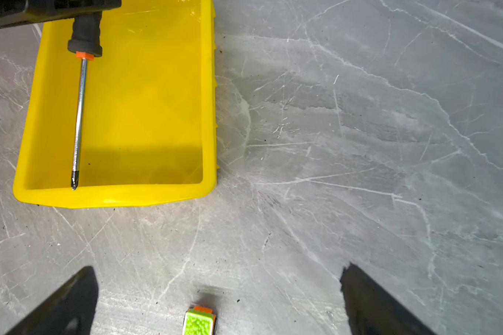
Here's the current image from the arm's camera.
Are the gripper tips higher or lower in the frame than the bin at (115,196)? lower
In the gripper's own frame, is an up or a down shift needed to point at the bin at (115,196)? down
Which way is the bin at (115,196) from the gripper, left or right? left
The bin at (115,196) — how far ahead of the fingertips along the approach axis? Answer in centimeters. around 9.9 cm
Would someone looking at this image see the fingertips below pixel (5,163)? yes
